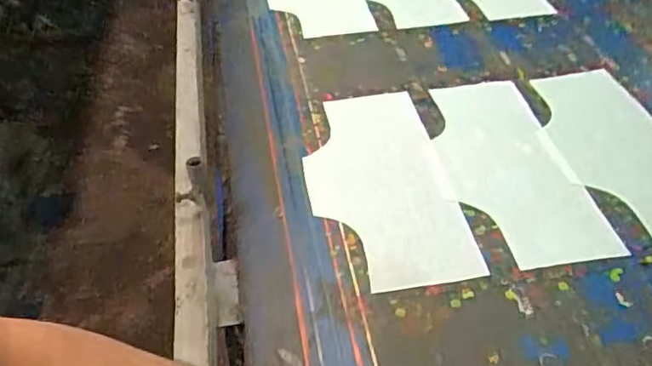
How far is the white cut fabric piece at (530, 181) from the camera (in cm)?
73.2
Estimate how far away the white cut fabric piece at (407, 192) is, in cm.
70.7
